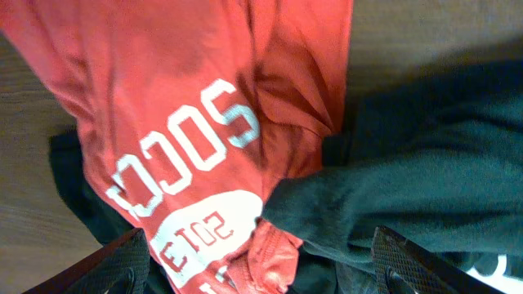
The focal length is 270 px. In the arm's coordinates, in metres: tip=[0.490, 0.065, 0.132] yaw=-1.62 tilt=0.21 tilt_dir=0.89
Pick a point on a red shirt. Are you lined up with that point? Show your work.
Red shirt: pixel (188, 106)
Where the gripper would land: (288, 139)
Offset right in the image ≈ -0.074 m
Offset up in the image ≈ 0.027 m
Image right, in the arm's axes = (cos(yaw), sin(yaw)) = (cos(-1.62), sin(-1.62)) = (-0.049, -0.999)
Image up, in the arm's axes = (-sin(yaw), cos(yaw)) = (0.999, -0.049)
Move = offset right × image right + offset up × image up = -0.074 × (-0.049, -0.999) + 0.027 × (0.999, -0.049) = (0.031, 0.073) m
Target = tip + move = (0.490, 0.065) + (0.031, 0.073) = (0.521, 0.138) m
Distance to move = √(0.031² + 0.073²) = 0.079 m
Lined up (within 0.02 m)? 0.079 ≥ 0.02, so no
